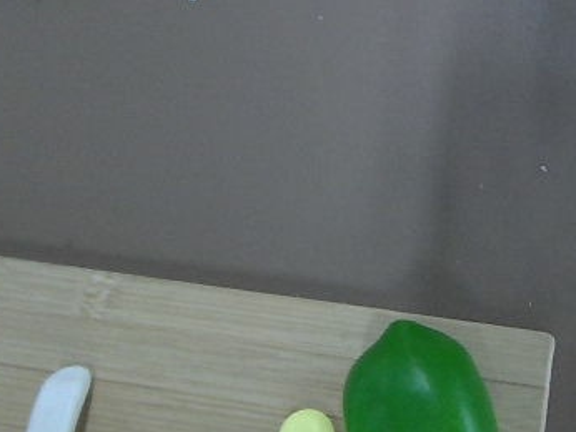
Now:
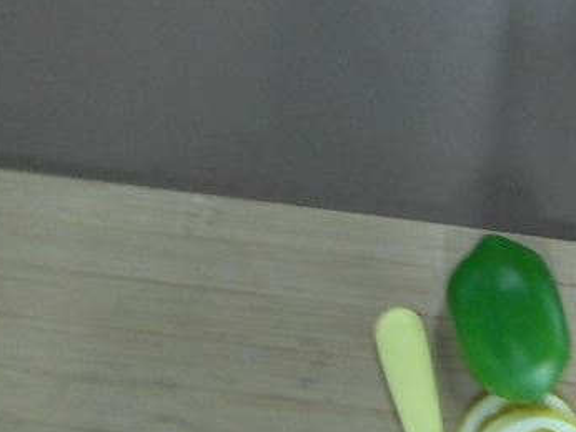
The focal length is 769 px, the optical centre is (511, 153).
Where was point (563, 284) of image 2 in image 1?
[504, 383]
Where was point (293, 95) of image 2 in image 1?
[214, 159]
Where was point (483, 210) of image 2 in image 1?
[425, 292]
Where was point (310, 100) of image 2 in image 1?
[232, 165]
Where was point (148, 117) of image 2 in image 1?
[62, 187]
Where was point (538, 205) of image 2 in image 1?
[486, 281]
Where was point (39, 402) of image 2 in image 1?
out of view
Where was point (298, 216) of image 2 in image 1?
[203, 297]
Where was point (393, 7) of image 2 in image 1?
[327, 58]
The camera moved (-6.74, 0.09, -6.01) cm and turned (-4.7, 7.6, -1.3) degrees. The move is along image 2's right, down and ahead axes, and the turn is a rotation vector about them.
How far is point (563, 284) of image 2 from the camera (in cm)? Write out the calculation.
In image 1: (504, 383)
Lens distortion: small
Corrected for the turn = (504, 383) rotated by (4.7, -7.6, 1.3) degrees = (398, 316)
Shift in x = 398 - 563 = -165 px
Pixels from centre = 398 - 511 = -113 px
Depth = (focal length * move right - pixels from centre * move ahead) / shift = (769 * (-6.74) - (-113) * (-6.01)) / (-165) = (-5183.06 - 679.13) / (-165) = -5862.19 / (-165) = 35.5 cm
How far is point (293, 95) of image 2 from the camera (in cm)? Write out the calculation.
In image 1: (214, 159)
Lens distortion: small
Corrected for the turn = (214, 159) rotated by (4.7, -7.6, 1.3) degrees = (89, 86)
Shift in x = 89 - 293 = -204 px
Pixels from centre = 89 - 511 = -422 px
Depth = (focal length * move right - pixels from centre * move ahead) / shift = (769 * (-6.74) - (-422) * (-6.01)) / (-204) = (-5183.06 - 2536.22) / (-204) = -7719.28 / (-204) = 37.8 cm
